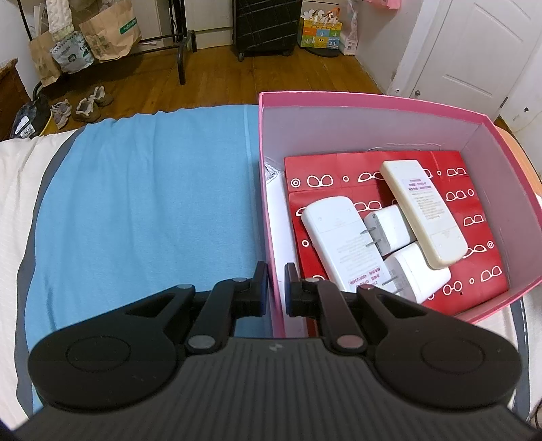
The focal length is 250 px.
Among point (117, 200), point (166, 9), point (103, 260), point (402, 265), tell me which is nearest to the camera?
point (402, 265)

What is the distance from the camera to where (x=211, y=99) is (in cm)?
103.4

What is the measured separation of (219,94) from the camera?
1.058 m

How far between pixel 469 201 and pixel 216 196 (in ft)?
1.011

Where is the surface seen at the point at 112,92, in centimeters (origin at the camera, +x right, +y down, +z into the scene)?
(-85.9, -62.8, 105.1)

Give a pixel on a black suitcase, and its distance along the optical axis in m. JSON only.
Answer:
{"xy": [267, 26], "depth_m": 1.092}

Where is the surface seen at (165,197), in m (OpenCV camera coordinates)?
(-0.122, -0.013, 0.268)

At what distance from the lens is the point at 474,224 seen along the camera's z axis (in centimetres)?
23.3

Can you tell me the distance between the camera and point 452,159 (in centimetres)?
26.7

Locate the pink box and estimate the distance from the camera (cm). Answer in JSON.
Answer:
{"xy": [372, 101], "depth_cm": 20.8}

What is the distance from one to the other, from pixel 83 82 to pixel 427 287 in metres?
1.792

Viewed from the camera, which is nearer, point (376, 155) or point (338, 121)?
point (338, 121)

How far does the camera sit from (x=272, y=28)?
3.619ft

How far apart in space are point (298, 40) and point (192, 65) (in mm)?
682

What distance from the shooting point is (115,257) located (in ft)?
0.748

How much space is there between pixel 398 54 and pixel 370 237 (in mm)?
1214

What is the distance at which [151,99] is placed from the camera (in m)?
1.022

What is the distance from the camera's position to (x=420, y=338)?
52 mm

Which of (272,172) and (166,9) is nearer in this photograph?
(272,172)
